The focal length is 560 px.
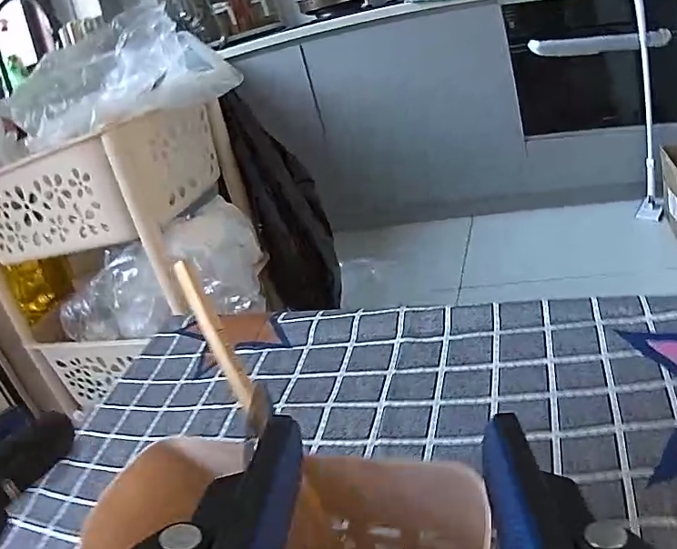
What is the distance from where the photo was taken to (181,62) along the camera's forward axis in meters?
0.663

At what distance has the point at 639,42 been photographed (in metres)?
1.446

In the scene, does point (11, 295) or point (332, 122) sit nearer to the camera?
point (11, 295)

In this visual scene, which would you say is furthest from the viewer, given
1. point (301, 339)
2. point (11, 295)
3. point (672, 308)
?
point (11, 295)

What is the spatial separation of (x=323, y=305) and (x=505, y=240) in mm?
1079

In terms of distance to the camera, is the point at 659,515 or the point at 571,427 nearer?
the point at 659,515

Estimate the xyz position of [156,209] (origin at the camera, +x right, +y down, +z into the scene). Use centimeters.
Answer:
(-22.8, -8.2, 67.5)

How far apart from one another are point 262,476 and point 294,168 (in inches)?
32.91

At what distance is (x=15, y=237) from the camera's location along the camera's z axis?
2.406 ft

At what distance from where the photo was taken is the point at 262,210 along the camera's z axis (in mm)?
844

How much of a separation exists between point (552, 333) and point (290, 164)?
585mm

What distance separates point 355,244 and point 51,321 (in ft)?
4.259

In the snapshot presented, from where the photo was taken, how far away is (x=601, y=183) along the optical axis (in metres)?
1.765

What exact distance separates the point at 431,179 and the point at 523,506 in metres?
1.923

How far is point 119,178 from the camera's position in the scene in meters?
0.623

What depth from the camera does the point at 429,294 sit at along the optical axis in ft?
5.326

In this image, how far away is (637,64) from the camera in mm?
1515

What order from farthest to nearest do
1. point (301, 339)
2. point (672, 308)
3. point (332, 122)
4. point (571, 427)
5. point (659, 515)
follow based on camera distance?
point (332, 122) → point (301, 339) → point (672, 308) → point (571, 427) → point (659, 515)

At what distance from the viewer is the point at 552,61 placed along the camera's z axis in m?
1.609

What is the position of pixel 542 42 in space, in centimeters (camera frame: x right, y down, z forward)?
(62.2, -73.2, 155.8)

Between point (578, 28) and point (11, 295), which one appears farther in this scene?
point (578, 28)

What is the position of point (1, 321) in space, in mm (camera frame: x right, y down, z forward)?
(-640, 82, 919)

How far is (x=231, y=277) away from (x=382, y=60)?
4.286 feet
